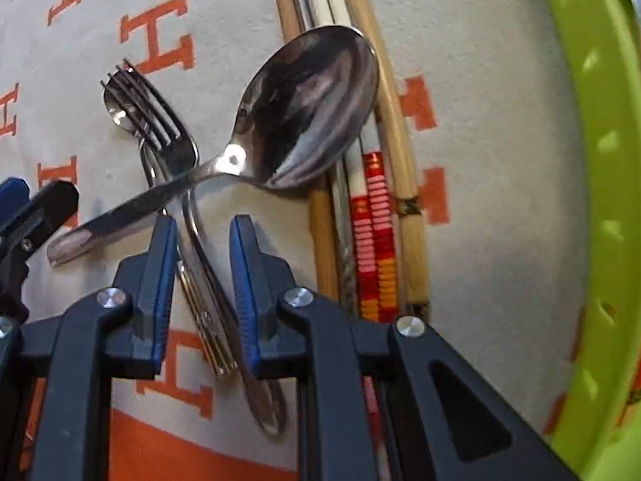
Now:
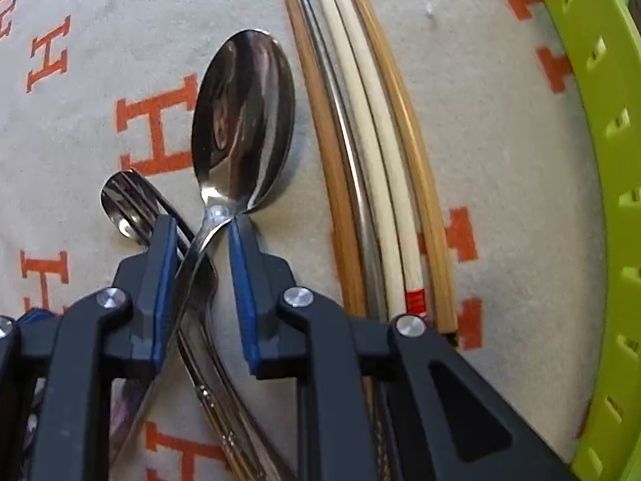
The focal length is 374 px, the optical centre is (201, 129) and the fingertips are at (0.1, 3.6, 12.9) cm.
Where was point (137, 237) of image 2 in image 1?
[132, 126]
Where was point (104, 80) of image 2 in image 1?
[111, 3]
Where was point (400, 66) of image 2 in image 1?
out of view
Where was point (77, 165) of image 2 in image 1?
[86, 78]
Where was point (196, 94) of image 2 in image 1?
[185, 1]
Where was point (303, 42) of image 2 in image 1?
out of view
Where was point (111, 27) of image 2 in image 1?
out of view
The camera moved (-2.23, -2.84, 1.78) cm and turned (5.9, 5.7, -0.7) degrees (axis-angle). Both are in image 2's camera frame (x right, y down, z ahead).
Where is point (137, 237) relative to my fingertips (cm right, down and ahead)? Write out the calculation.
In image 1: (132, 126)
Lens distortion: small
Corrected for the turn = (132, 126) rotated by (-5.9, -5.7, 0.7) degrees = (92, 164)
Disparity in y = 164 - 237 = -73 px
Pixels from centre = 164 - 129 = 35 px
Depth = (focal length * move down - pixels from centre * move ahead) / disparity = (374 * (-2.84) - 35 * 1.78) / (-73) = (-1062.16 - 62.3) / (-73) = -1124.46 / (-73) = 15.4 cm
Right of the camera ≈ -2.7 cm
Down from the camera ≈ 4.6 cm
Offset = (right, down, depth) - fingertips = (-2.7, 4.6, 15.4) - (0.1, 3.6, 12.9) = (-2.8, 1.0, 2.5) cm
Would the fingertips close on that exact spot? no
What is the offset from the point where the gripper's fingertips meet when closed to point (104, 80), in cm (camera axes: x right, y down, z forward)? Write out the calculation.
In image 1: (111, 3)
Lens distortion: too large to triangulate
Depth by eye ≈ 19.0 cm
Right of the camera ≈ -5.1 cm
Down from the camera ≈ -2.6 cm
Offset = (right, down, depth) - fingertips = (-5.1, -2.6, 19.0) - (0.1, 3.6, 12.9) = (-5.2, -6.2, 6.1) cm
Would the fingertips close on that exact spot? no
